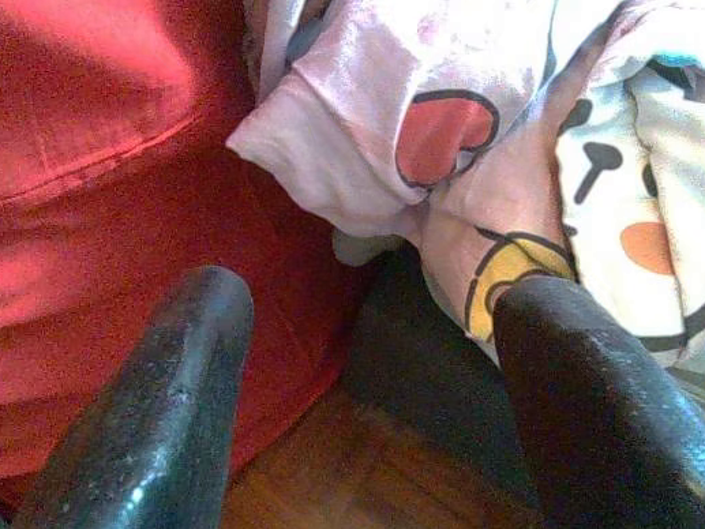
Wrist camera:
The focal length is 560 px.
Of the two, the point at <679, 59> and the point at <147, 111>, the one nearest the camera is the point at <147, 111>.
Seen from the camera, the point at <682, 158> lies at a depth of 10.4 inches.
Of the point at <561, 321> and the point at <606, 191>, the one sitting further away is the point at <606, 191>.
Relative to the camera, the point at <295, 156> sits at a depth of 10.9 inches.
